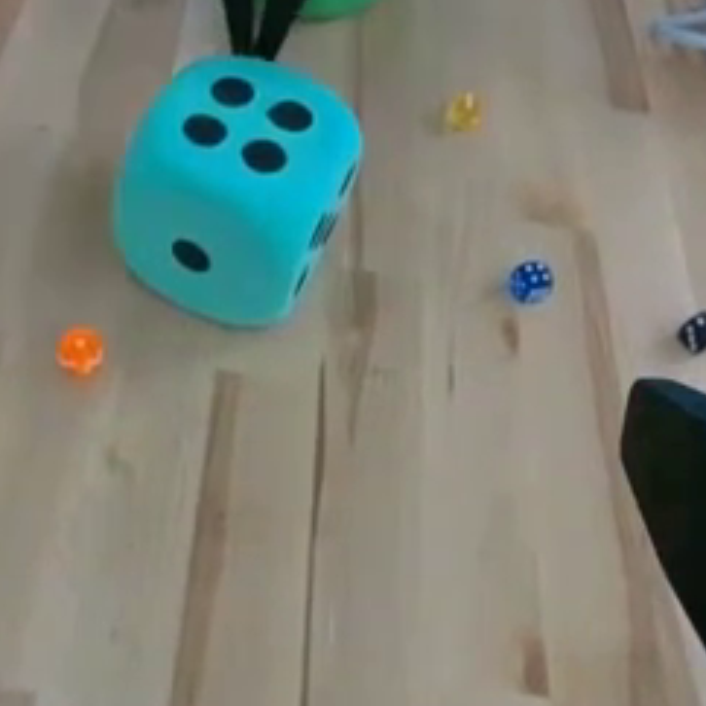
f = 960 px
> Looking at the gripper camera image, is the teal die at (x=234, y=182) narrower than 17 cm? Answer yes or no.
Yes.
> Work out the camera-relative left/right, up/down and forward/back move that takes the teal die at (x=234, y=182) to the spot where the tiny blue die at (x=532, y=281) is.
13.5 cm to the right; 3.6 cm down; 7.8 cm forward.
